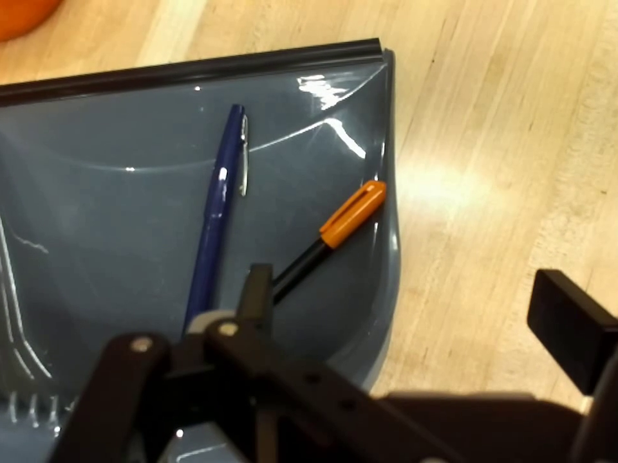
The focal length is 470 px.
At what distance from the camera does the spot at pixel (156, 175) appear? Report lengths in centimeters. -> approx. 26.1 cm
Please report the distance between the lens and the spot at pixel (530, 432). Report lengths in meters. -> approx. 0.084 m
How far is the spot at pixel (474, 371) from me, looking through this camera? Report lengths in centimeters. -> approx. 24.1 cm
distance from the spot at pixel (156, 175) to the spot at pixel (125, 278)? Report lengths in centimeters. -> approx. 5.8 cm
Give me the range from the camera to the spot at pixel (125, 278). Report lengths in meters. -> approx. 0.259 m
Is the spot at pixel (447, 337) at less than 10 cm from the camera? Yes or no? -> no
